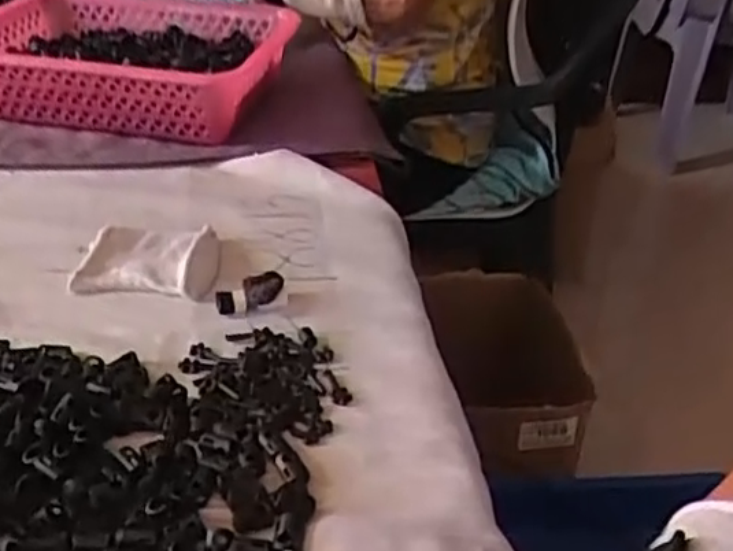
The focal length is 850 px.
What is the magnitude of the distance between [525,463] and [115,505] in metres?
0.474

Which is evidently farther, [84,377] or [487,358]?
[487,358]

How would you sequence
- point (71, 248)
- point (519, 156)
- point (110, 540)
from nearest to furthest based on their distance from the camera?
point (110, 540) < point (71, 248) < point (519, 156)

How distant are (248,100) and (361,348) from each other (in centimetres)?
24.2

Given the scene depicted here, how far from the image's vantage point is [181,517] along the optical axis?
0.398m

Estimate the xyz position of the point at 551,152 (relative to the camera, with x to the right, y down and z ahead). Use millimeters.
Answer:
(173, -115, 815)

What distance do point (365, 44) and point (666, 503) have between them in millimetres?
466

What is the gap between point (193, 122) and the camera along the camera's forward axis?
0.674m

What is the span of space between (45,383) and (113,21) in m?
0.443

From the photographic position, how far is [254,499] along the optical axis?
410mm

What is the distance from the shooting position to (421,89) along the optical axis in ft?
2.420

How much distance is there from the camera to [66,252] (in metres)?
0.597

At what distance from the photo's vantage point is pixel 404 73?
0.731m

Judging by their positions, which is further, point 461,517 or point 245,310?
point 245,310

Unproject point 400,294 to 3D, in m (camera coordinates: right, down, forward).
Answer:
(0.022, 0.012, 0.550)

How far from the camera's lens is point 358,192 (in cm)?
62.1

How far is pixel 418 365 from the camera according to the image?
499 millimetres

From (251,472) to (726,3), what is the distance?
123.6cm

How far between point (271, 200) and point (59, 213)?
165 millimetres

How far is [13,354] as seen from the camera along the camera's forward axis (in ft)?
1.612

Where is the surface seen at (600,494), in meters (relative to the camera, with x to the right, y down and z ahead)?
(0.199, 0.187, 0.728)

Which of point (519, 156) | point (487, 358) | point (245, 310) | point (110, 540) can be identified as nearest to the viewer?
point (110, 540)

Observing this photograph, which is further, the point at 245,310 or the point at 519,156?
the point at 519,156
